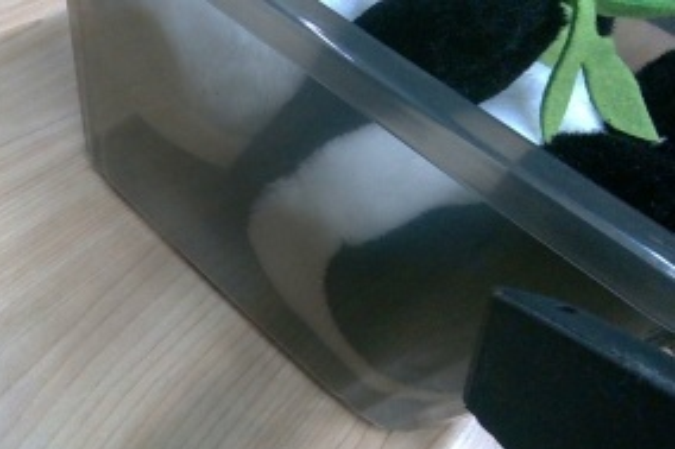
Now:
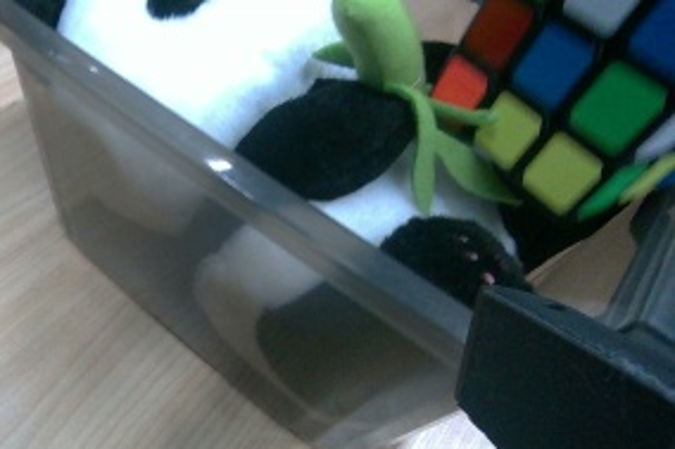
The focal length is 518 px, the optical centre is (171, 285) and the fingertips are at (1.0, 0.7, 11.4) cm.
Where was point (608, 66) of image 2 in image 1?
out of view
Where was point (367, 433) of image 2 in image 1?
[429, 406]
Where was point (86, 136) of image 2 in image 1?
[142, 27]
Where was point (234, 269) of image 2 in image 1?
[311, 194]
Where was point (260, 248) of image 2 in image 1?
[360, 159]
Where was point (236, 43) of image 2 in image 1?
out of view
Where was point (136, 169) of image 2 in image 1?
[202, 68]
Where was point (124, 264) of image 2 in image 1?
[159, 201]
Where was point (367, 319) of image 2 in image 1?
[515, 245]
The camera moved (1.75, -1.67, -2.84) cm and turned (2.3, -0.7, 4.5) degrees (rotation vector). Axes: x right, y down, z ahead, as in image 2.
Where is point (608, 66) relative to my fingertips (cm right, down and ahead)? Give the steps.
In image 1: out of view, so can't triangulate
Depth ≈ 12.7 cm
Right of the camera = (x − centre x) × depth ÷ focal length = (608 − 171) × 12.7 ÷ 518 = 10.7 cm
Down from the camera = (y − centre y) × depth ÷ focal length = (66 − 285) × 12.7 ÷ 518 = -5.4 cm
Offset = (right, down, depth) − fingertips = (10.7, -5.4, 12.7) − (1.0, 0.7, 11.4) = (9.7, -6.1, 1.3) cm
Would closing now pinch that exact spot? no
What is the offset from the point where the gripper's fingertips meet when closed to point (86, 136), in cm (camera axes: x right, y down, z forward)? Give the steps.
In image 1: (142, 27)
Lens distortion: small
With the camera's turn undone = (142, 27) rotated by (-2.3, 0.7, -4.5) degrees = (130, 55)
Disparity in y = 55 − 136 = -81 px
Pixels from centre = 55 − 285 = -230 px
Depth = (focal length × move down − pixels from centre × move ahead) ÷ disparity = (518 × (-1.67) − (-230) × (-2.84)) ÷ (-81) = (-865.06 − 653.2) ÷ (-81) = -1518.26 ÷ (-81) = 18.7 cm
Right of the camera = (x − centre x) × depth ÷ focal length = (86 − 171) × 18.7 ÷ 518 = -3.1 cm
Down from the camera = (y − centre y) × depth ÷ focal length = (136 − 285) × 18.7 ÷ 518 = -5.4 cm
Offset = (right, down, depth) − fingertips = (-3.1, -5.4, 18.7) − (1.0, 0.7, 11.4) = (-4.1, -6.1, 7.3) cm
Would closing now pinch that exact spot? no
